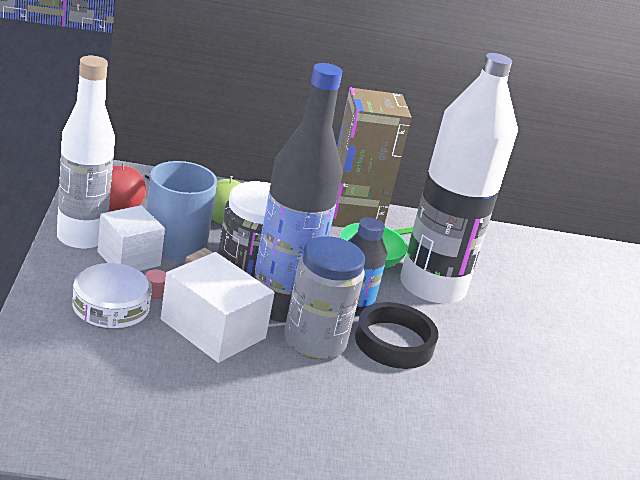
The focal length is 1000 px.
What is the direct line distance between the box at (x=216, y=306) and the point at (x=481, y=118)?
A) 67.5cm B) 36.7cm C) 124.2cm D) 228.5cm
Answer:
B
Work out how far the can at (x=111, y=296) is from the camera's viewpoint.
A) 62.4cm B) 189.4cm C) 108.7cm
Answer:
C
Compute the depth of the box at (x=216, y=306) in camera coordinates.
A) 60.7cm B) 183.3cm C) 105.5cm D) 318.5cm
Answer:
C
